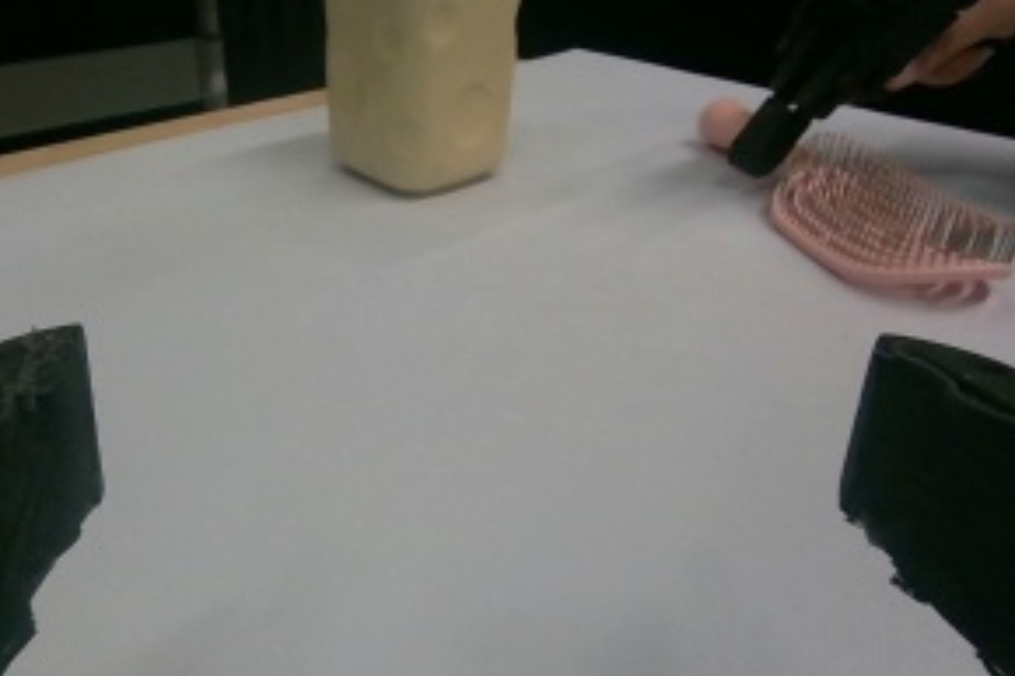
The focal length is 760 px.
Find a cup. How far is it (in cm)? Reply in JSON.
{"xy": [421, 5], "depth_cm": 35.3}
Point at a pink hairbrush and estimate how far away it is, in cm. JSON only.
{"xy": [897, 236], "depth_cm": 35.9}
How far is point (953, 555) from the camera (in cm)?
7.5
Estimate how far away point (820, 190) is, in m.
0.406
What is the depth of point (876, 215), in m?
0.381
